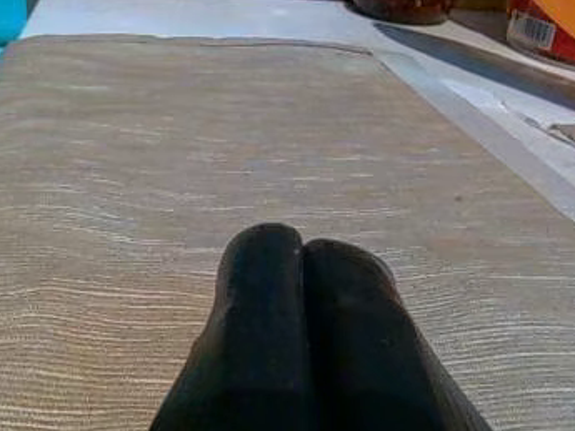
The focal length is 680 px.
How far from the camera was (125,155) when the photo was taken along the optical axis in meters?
0.20

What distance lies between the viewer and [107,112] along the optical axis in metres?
0.23

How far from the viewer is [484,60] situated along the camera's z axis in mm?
358

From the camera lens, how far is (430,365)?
7.1cm

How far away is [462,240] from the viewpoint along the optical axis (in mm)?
181

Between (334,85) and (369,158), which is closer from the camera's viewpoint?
(369,158)

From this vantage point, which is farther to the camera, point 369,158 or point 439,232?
point 369,158

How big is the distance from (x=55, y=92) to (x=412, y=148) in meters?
0.13

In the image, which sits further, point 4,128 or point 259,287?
point 4,128

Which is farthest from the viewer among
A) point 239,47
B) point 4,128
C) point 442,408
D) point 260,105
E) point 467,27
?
point 467,27

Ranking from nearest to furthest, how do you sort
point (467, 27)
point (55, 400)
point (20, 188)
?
point (55, 400), point (20, 188), point (467, 27)

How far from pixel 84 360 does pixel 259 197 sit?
0.258ft

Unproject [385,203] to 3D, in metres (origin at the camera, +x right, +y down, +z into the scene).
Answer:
(0.028, -0.003, 0.195)

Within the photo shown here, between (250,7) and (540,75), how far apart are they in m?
0.17

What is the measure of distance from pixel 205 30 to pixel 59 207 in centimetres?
19.7

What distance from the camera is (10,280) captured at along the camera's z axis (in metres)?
0.14

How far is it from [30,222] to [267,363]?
0.386 ft

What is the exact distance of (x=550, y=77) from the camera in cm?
34.5

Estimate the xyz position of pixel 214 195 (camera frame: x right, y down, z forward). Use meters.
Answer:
(-0.021, -0.006, 0.189)

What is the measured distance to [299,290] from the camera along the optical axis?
0.08 metres

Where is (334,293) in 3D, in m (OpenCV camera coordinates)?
(0.005, 0.009, 0.081)

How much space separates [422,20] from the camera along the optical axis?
0.41 meters

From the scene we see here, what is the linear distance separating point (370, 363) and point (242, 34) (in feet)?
0.99
